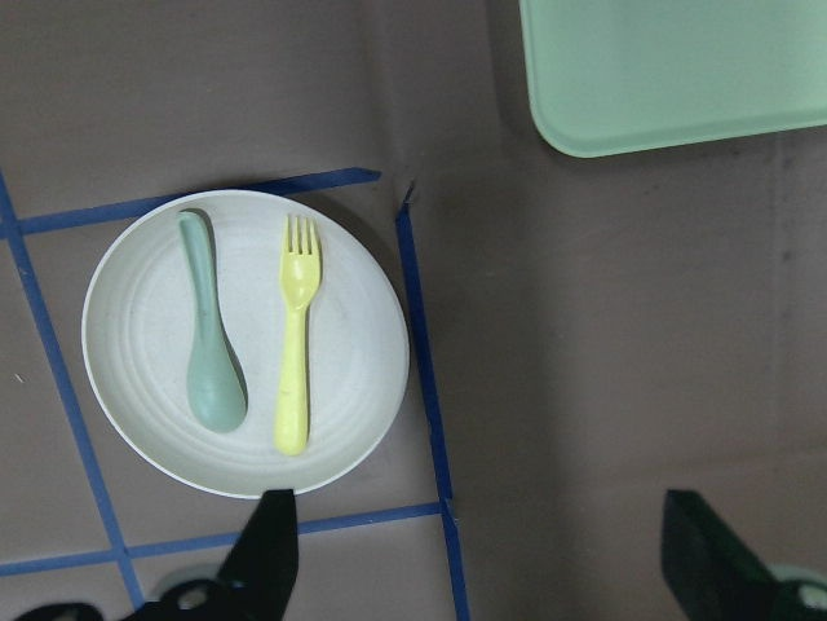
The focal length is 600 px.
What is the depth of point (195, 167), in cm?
37.1
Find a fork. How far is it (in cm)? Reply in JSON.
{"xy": [300, 274], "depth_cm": 37.6}
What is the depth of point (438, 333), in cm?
40.9
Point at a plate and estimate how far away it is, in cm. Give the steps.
Location: (138, 307)
Opposite edges: (85, 361), (405, 324)
Size in the image = sqrt((405 - 85)^2 + (361 - 324)^2) = 322 px
Actual size ≈ 20.2 cm
Depth = focal length * actual size / size in the image = 600 * 20.2 / 322 = 37.6 cm
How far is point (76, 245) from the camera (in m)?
0.382
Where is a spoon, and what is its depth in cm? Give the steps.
Location: (216, 395)
Opposite edges: (180, 213), (223, 431)
Size in the image = sqrt((223 - 180)^2 + (431 - 213)^2) = 222 px
Actual size ≈ 14.9 cm
Depth = focal length * actual size / size in the image = 600 * 14.9 / 222 = 40.3 cm
